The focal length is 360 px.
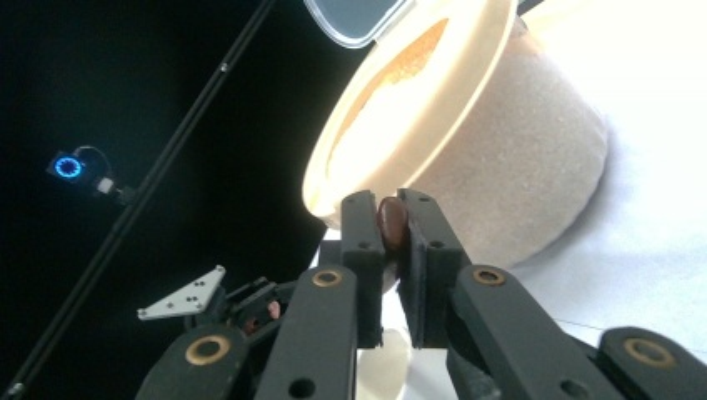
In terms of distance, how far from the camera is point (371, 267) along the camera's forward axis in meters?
0.079

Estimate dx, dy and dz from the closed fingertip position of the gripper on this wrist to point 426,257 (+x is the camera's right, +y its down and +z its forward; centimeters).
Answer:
(0.7, 0.6, -3.5)

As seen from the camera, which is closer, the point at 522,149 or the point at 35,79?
the point at 522,149

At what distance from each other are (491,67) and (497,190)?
0.069 meters

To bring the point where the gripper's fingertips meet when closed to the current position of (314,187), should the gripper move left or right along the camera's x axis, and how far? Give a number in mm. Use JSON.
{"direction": "left", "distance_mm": 37}

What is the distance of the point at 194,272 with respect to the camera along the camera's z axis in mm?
1137

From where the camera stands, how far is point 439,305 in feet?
0.262

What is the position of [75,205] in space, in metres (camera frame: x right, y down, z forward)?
(-0.779, 0.018, 1.011)

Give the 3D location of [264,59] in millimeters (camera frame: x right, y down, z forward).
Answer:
(-315, -500, 1289)

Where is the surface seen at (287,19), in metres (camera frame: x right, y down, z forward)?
(-0.242, -0.669, 1.340)

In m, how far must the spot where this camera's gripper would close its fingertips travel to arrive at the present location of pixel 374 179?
0.080

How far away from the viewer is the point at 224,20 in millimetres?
1245

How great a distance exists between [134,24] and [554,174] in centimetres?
131.7

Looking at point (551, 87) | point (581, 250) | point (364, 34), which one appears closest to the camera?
point (551, 87)

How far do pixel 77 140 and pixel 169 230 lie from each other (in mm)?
354

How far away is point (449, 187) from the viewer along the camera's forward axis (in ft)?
0.659

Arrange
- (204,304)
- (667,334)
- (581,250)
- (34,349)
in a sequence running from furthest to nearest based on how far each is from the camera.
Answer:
(34,349) → (204,304) → (581,250) → (667,334)

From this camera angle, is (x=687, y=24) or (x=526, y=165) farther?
(x=687, y=24)

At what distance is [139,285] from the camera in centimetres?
106.2

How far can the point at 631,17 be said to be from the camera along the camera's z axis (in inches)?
11.60

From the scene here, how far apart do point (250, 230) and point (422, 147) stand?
1124mm

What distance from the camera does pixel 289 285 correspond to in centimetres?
43.4

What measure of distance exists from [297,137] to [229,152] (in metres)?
0.252

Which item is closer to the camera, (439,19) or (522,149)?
(522,149)

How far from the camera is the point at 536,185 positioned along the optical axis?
20.7cm

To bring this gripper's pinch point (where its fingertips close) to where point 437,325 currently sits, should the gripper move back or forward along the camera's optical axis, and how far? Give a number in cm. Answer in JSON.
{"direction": "back", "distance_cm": 3.1}

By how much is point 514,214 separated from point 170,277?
3.697ft
